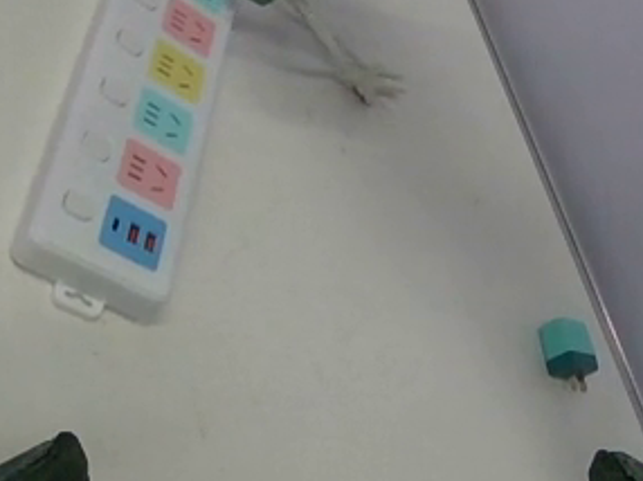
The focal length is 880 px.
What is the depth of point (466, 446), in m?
0.62
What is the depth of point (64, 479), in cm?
14.1
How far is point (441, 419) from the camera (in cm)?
61.8
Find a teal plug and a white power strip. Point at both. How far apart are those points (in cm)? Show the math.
Teal plug: pixel (569, 356), depth ≈ 72.1 cm
White power strip: pixel (106, 219), depth ≈ 45.5 cm
Gap in the image plane ≈ 30.8 cm
Depth gap = 72.1 − 45.5 = 26.6 cm
Straight-line distance = √(gap in the image plane² + depth gap²) = √(30.8² + 26.6²) = 40.7 cm
